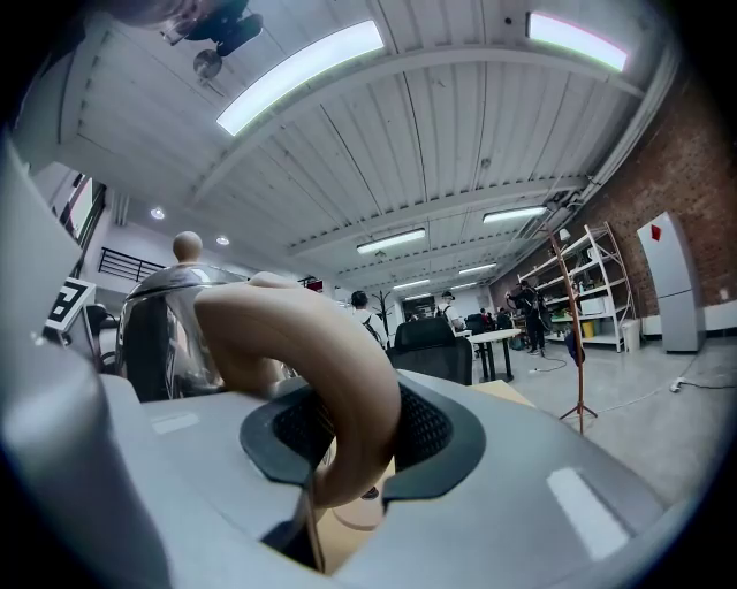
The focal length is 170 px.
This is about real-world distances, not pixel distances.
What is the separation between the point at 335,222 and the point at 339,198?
0.420 meters

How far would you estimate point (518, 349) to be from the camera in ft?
9.216

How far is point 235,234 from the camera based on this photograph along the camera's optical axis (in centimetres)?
189.4

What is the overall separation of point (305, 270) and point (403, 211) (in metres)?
1.922

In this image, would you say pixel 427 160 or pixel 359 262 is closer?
pixel 427 160

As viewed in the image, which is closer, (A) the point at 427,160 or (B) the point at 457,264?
(A) the point at 427,160

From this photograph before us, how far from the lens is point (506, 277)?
3630mm

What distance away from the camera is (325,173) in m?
1.362

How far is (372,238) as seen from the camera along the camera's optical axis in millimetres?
2476

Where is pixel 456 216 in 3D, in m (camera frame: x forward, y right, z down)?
(2.205, 1.185, -1.036)

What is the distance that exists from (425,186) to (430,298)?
276.1 centimetres

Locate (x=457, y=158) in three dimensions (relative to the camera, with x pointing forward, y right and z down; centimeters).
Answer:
(129.3, 79.4, -122.9)

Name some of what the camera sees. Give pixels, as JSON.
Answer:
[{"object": "curved wooden handle", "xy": [316, 344]}]

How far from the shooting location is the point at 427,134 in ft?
3.513

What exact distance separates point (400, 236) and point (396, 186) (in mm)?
614

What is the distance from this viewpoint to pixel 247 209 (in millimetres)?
1569

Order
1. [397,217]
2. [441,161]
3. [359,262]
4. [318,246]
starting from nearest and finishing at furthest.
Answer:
[441,161]
[397,217]
[318,246]
[359,262]

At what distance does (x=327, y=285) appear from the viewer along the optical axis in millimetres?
3521
